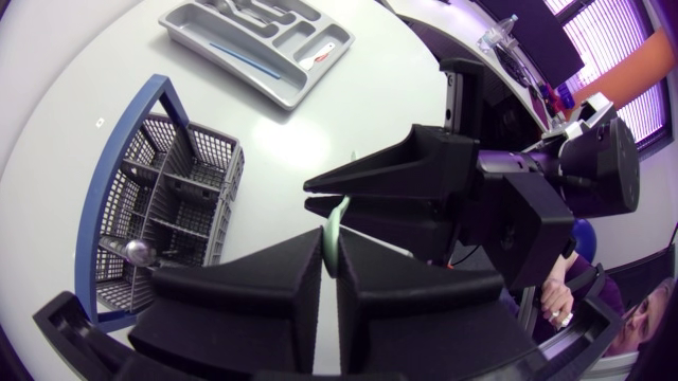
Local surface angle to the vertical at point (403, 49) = 90°
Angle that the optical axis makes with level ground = 63°
